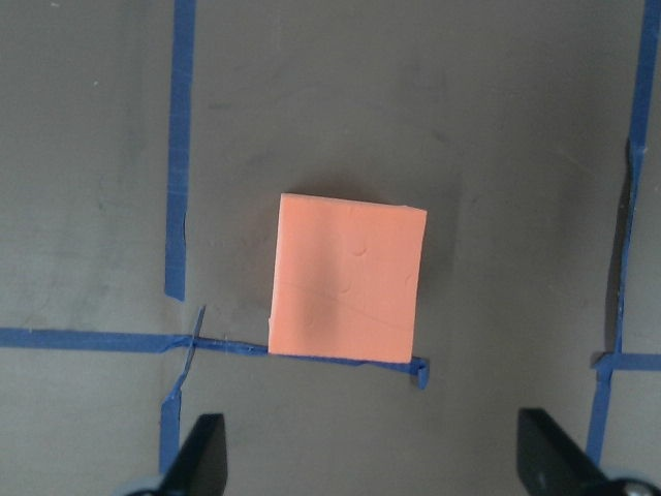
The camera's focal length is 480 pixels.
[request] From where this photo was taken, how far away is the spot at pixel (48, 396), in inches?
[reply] 9.7 in
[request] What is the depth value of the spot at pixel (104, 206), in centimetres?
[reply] 23.5 cm
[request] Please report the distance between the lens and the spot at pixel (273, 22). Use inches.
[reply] 9.1 in
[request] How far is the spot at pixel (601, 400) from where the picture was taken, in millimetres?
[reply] 274 mm
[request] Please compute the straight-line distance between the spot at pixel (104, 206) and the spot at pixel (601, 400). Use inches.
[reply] 11.4 in
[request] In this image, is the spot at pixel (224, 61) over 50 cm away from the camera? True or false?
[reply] false
